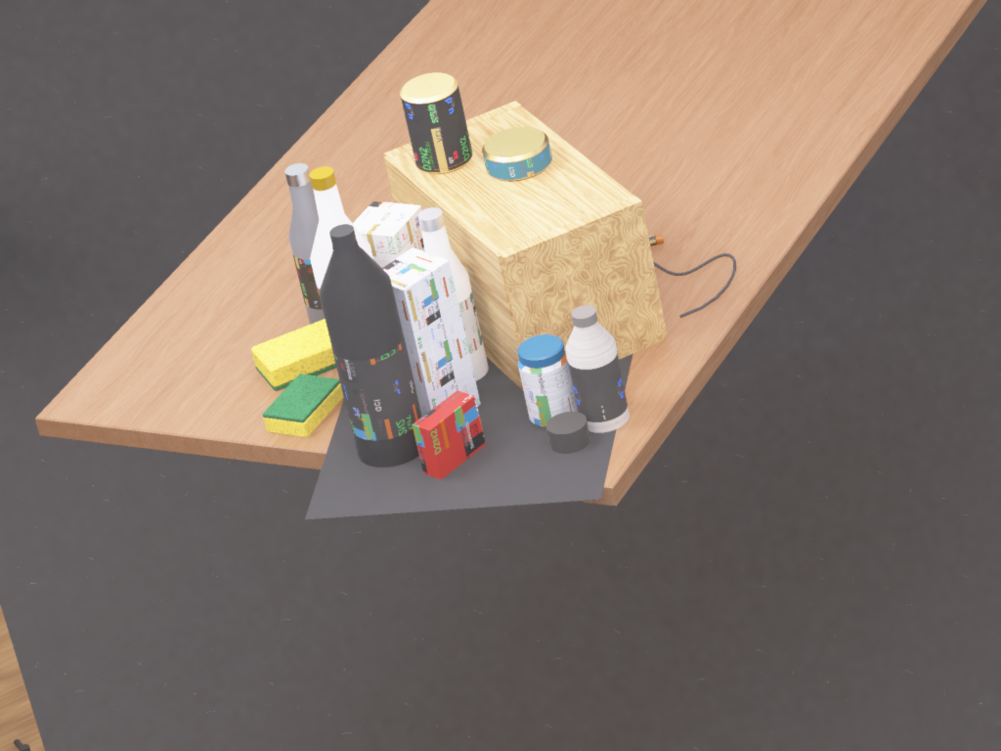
Would the cylinder at (568, 432) make it through a 2.8 centimetres-wide passage? True or false? False.
Does the jar fit in 12 centimetres of space side to side? True or false? True.
How long is the jar, as best you can tell? A rough figure will do. Spell it out. Ten centimetres.
